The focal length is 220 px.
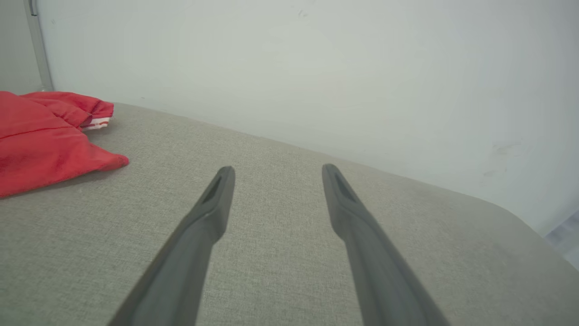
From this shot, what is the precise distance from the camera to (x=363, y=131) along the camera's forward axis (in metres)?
0.662

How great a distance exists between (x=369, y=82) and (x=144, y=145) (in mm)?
538

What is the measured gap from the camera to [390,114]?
63.4 cm

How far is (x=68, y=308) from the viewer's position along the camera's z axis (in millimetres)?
156

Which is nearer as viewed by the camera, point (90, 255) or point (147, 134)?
point (90, 255)

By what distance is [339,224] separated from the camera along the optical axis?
0.267 feet

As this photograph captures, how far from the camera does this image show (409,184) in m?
0.488

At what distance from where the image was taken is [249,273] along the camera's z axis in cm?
21.6

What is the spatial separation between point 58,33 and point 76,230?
2.158 ft

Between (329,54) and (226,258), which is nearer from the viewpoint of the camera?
(226,258)

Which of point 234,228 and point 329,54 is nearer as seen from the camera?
point 234,228

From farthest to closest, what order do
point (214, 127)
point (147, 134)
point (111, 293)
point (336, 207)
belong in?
point (214, 127), point (147, 134), point (111, 293), point (336, 207)

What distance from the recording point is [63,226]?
20.1cm

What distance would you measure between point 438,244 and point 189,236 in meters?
0.387

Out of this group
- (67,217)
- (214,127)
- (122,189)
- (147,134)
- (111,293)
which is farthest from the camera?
(214,127)

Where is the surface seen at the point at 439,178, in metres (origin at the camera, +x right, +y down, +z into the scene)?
(0.521, 0.077, 0.747)

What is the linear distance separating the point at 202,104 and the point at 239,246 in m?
0.501

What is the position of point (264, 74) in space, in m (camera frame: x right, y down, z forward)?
(-0.062, -0.215, 0.585)

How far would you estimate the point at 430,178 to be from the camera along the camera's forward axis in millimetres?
746

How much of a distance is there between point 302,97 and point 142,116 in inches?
15.10

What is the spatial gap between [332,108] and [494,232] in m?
0.452

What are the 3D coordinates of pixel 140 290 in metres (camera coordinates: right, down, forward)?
(-0.036, 0.033, 0.053)

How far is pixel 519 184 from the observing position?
29.95 inches
